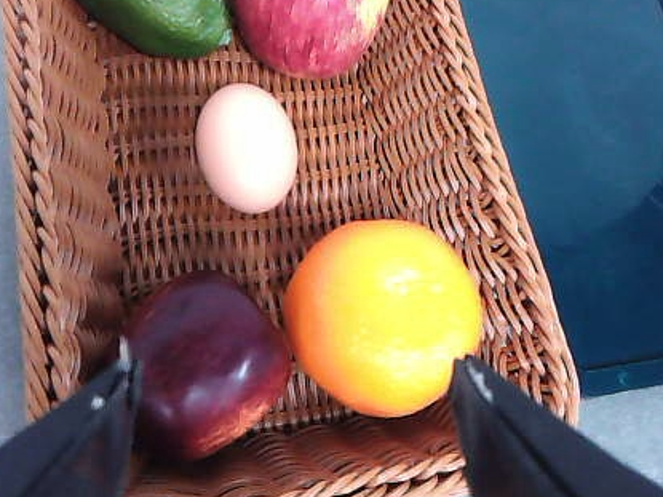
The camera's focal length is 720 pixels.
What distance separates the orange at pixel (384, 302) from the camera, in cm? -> 26.7 cm.
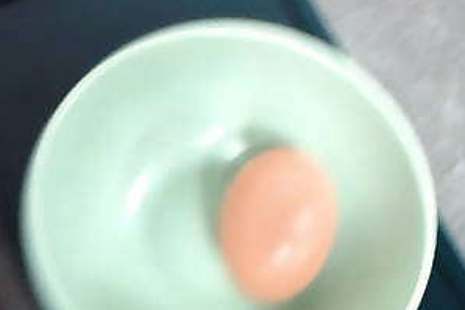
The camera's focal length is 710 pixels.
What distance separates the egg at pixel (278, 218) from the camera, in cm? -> 28.5 cm.
